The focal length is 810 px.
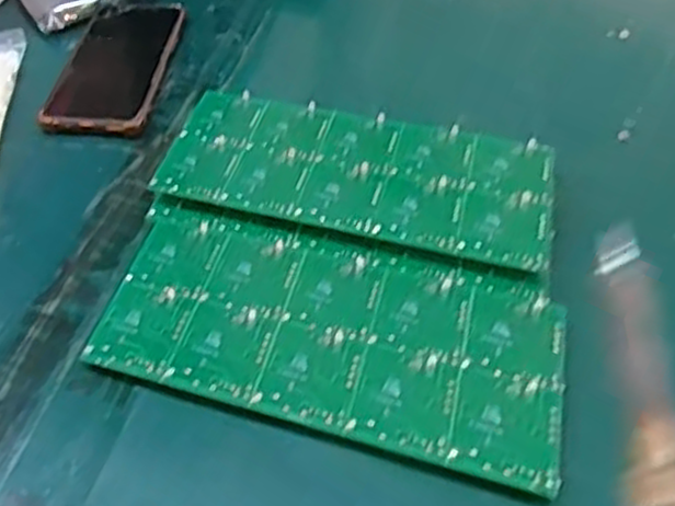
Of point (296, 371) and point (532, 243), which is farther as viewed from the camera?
point (532, 243)

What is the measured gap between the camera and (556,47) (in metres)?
0.638

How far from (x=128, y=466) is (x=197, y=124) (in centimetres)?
23.4

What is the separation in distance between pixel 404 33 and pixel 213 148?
0.723 ft

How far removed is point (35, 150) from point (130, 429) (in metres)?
0.232

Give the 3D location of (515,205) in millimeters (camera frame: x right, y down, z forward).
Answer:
(97, -29, 484)

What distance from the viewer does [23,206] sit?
18.92 inches

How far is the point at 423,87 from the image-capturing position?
1.944 ft

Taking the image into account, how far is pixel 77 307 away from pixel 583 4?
0.474 m

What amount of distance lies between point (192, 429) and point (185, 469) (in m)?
0.021

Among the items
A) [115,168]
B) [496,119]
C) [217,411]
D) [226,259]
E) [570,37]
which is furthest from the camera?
[570,37]

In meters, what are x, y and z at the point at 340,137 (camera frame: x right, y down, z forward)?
(0.000, -0.074, 0.519)

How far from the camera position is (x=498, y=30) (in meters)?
0.653

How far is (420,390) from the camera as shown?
16.07 inches

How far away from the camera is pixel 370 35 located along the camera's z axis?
64.2 cm

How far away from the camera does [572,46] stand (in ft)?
2.087

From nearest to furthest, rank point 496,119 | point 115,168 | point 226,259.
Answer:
point 226,259 → point 115,168 → point 496,119

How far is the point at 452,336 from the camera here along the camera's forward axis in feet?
1.408

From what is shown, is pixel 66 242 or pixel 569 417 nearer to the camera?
pixel 569 417

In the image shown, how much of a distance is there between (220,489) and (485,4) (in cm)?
47.8

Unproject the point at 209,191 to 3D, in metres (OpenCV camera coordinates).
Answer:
(-0.077, -0.037, 0.478)

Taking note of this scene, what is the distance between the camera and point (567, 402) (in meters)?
0.413

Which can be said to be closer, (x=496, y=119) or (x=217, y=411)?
(x=217, y=411)
